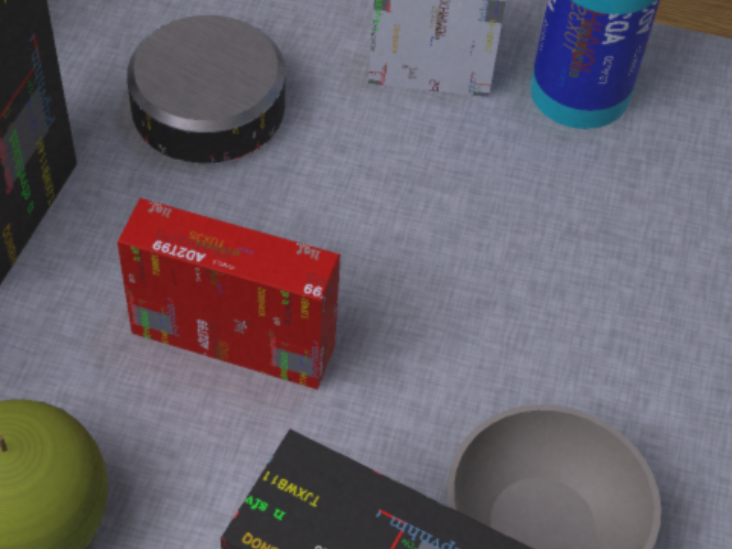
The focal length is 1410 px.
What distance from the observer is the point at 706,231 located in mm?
747

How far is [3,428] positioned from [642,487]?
0.277 metres

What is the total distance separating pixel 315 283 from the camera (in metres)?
0.621

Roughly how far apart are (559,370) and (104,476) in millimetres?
229

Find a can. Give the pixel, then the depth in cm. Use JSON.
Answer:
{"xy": [207, 88], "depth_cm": 74.2}

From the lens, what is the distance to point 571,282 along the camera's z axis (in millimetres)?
724

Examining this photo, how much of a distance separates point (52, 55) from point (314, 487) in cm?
26.2

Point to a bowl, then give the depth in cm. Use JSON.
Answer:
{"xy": [560, 495], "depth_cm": 65.0}

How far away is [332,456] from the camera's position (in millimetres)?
565

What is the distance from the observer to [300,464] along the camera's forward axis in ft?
1.845

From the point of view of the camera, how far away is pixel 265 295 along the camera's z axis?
627 mm

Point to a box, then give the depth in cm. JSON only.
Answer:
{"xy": [230, 292], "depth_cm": 63.4}

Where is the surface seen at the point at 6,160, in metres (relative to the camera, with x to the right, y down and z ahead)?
(-0.172, -0.055, 0.666)

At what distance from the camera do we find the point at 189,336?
0.677 meters

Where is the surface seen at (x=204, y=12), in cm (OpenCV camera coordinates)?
(-9.4, -15.3, 82.3)

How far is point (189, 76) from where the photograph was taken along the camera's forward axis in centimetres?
74.6
